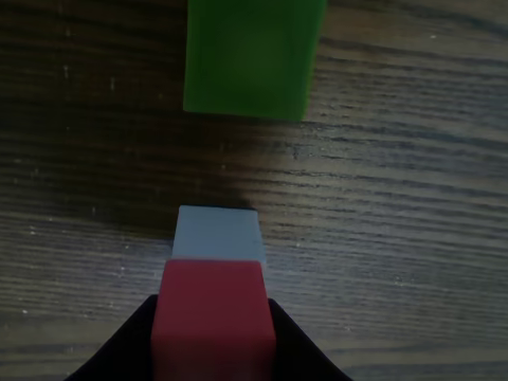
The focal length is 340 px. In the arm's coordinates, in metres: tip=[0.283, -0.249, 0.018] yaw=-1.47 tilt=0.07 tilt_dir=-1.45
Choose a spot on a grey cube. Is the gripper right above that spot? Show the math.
Grey cube: at (217, 233)
Spot straight below the gripper: (207, 252)
Offset right in the picture ≈ 0.003 m
Offset up in the picture ≈ 0.018 m
Picture right, in the arm's axes = (cos(yaw), sin(yaw)) = (cos(-1.47), sin(-1.47)) = (0.101, -0.995)
Picture up, in the arm's axes = (-sin(yaw), cos(yaw)) = (0.995, 0.101)
Move = offset right * picture right + offset up * picture up = 0.003 * (0.101, -0.995) + 0.018 * (0.995, 0.101) = (0.018, -0.001) m
Target = tip + move = (0.283, -0.249) + (0.018, -0.001) = (0.301, -0.250) m
Distance to move = sqrt(0.018^2 + (-0.001)^2) = 0.018 m
Lined up (within 0.02 m)? 0.018 < 0.02, so yes
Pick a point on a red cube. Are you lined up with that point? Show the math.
Red cube: at (214, 315)
Spot straight below the gripper: (207, 252)
Offset right in the picture ≈ 0.002 m
Offset up in the picture ≈ 0.016 m, after correcting for the viewing angle (in raw pixels, the point is below the landing spot)
Picture right, in the arm's axes = (cos(yaw), sin(yaw)) = (cos(-1.47), sin(-1.47)) = (0.101, -0.995)
Picture up, in the arm's axes = (-sin(yaw), cos(yaw)) = (0.995, 0.101)
Move = offset right * picture right + offset up * picture up = 0.002 * (0.101, -0.995) + 0.016 * (0.995, 0.101) = (0.016, 0.000) m
Target = tip + move = (0.283, -0.249) + (0.016, 0.000) = (0.299, -0.249) m
Distance to move = sqrt(0.016^2 + 0.000^2) = 0.016 m
Lined up (within 0.02 m)? 0.016 < 0.02, so yes
